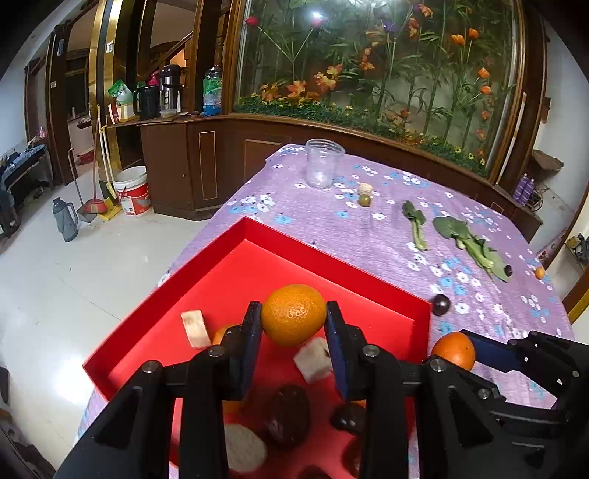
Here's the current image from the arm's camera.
(1) How far away does the surface at (339, 207) sit from the point where this was shot?
Solution: Around 39.3 centimeters.
(2) Order the surface at (317, 100) and the surface at (127, 241) by distance to the camera: which is closest?
Solution: The surface at (317, 100) is the nearer one.
(3) Distance of the surface at (200, 322) from the lens?
Solution: Estimated at 15.9 centimeters.
